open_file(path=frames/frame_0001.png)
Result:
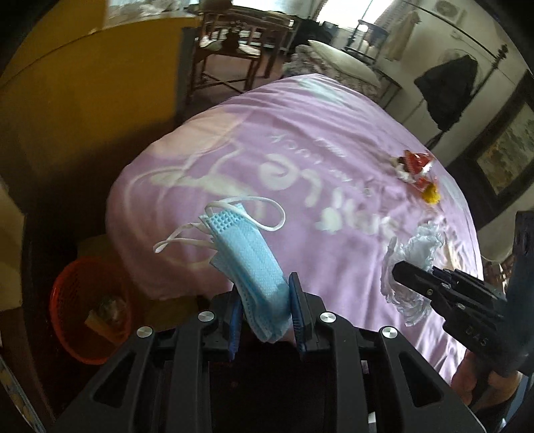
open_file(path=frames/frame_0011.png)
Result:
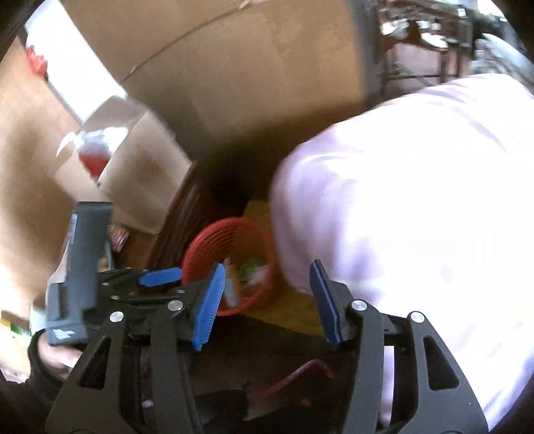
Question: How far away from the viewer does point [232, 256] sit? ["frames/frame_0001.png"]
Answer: I'd say 9.3 cm.

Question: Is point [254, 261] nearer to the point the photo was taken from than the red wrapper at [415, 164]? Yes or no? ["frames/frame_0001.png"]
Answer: yes

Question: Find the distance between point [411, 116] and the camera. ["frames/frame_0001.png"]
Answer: Roughly 135.3 cm from the viewpoint.

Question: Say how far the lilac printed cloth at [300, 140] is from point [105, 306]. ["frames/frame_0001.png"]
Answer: 56.1 cm or so.

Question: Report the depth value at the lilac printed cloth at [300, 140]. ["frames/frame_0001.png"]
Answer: Maybe 31.6 cm.

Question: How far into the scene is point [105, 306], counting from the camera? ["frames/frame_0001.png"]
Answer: Close to 35.0 cm.

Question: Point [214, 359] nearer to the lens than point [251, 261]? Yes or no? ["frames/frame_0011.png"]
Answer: no

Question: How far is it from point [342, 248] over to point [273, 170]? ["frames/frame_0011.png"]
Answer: Around 39.6 cm, point to point.

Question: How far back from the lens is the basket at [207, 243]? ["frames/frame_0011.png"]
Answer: The camera is 48.0 cm from the basket at [207, 243].

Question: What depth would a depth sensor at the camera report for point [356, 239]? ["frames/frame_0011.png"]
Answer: About 15.4 cm from the camera.

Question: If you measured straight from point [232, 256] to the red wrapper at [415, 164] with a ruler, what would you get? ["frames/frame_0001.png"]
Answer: Looks like 44.7 cm.

